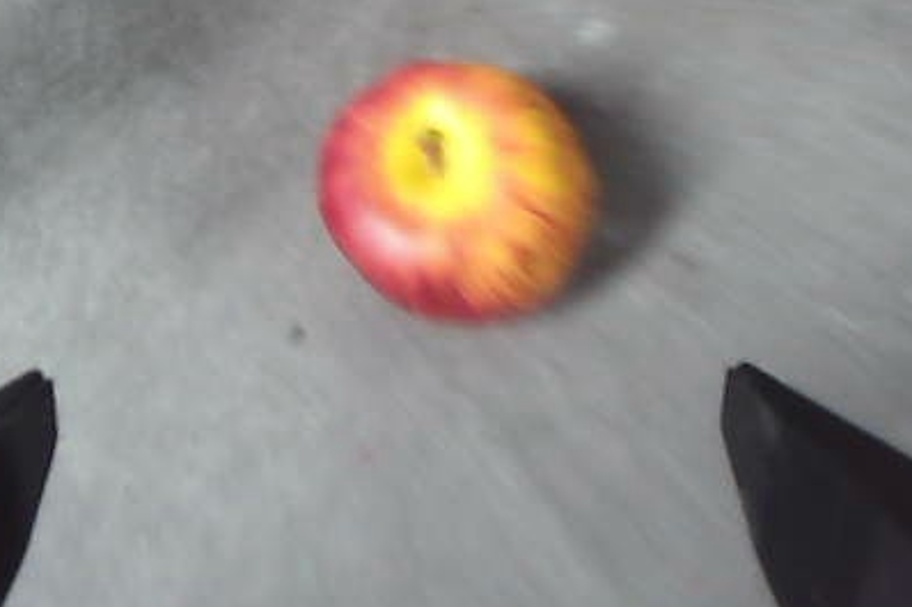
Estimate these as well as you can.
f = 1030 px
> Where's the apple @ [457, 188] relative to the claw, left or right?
Right.
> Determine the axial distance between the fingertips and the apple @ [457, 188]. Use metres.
0.137 m.
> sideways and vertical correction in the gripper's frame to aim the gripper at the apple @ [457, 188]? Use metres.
Right by 0.017 m, down by 0.031 m.
